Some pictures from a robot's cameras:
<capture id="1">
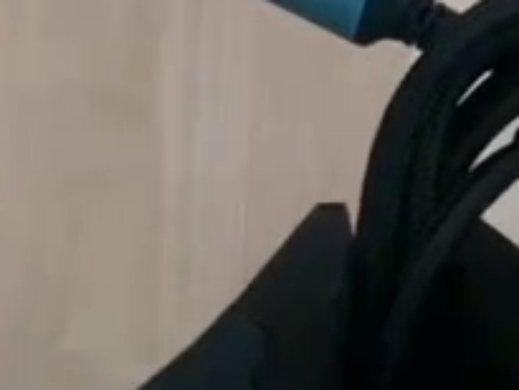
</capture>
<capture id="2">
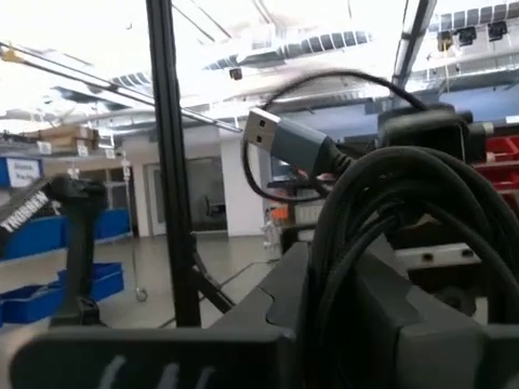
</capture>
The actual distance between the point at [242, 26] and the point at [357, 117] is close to 202.9 centimeters.
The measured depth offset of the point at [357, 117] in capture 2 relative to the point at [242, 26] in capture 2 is 91.0 centimeters.
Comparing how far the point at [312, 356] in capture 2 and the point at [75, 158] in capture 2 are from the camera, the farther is the point at [75, 158] in capture 2.
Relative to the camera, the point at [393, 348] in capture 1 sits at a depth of 8.6 centimeters.
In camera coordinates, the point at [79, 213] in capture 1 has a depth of 22.6 centimeters.
